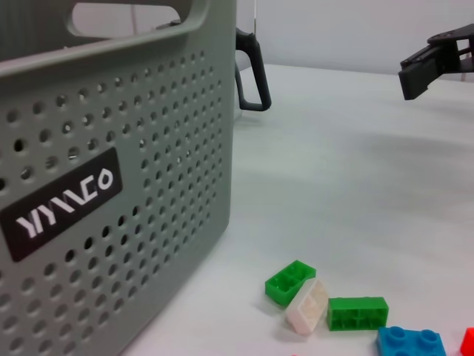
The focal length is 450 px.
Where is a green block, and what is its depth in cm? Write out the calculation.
Pixel: (282, 287)
Edges: (279, 271), (299, 289)
Size in the image = sqrt((299 - 279)^2 + (289 - 271)^2) = 27 px
Real size ≈ 1.7 cm
Distance from the camera = focal length * real size / size in the image = 450 * 1.7 / 27 = 28.3 cm
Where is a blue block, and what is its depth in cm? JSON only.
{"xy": [395, 341], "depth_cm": 23.1}
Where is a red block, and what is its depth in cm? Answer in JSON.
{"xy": [468, 343], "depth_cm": 23.4}
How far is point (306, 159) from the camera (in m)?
0.473
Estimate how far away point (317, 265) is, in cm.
30.8
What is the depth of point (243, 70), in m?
0.846
